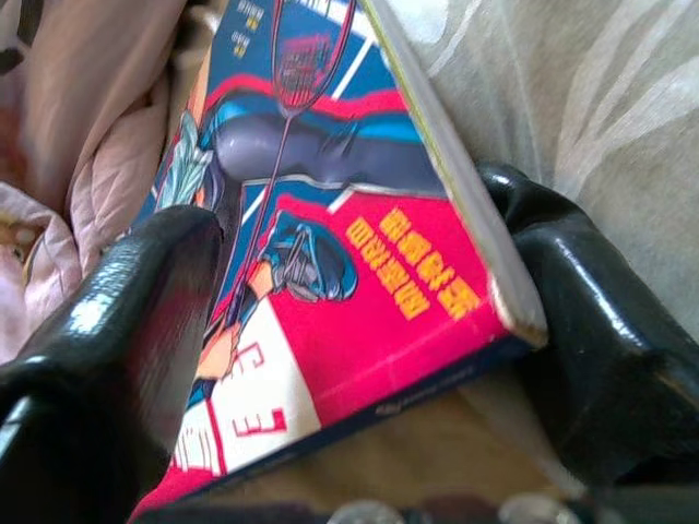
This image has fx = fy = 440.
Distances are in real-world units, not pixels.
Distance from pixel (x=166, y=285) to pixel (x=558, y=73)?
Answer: 8.3 cm
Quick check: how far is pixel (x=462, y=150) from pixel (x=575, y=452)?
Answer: 5.1 cm
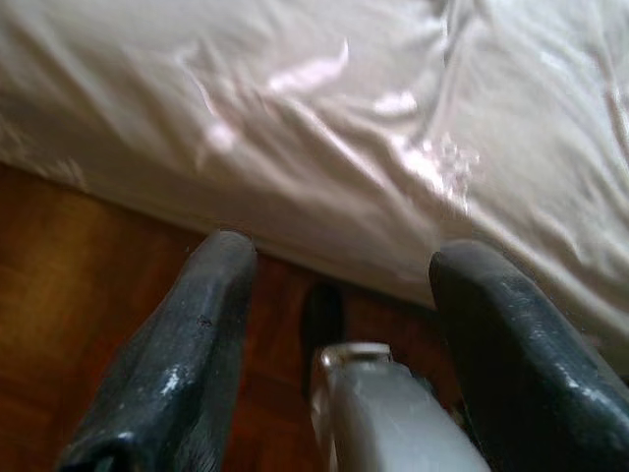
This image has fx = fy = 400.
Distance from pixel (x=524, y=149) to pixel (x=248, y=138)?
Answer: 19.8 cm
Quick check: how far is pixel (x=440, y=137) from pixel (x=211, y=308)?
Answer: 25.2 cm
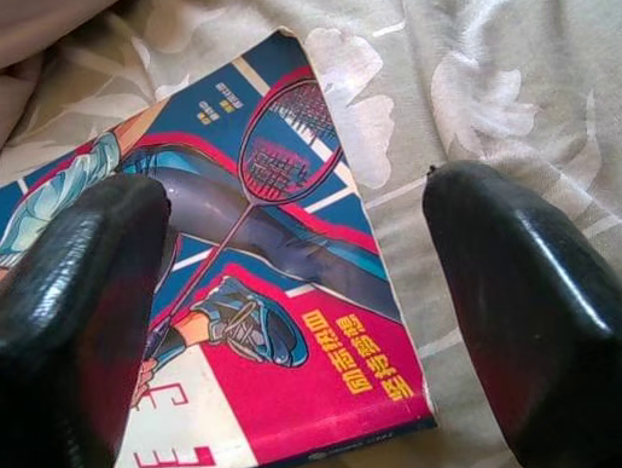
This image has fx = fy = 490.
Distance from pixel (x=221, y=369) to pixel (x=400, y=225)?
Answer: 7.2 cm
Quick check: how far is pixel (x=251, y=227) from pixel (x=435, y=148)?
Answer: 6.9 cm
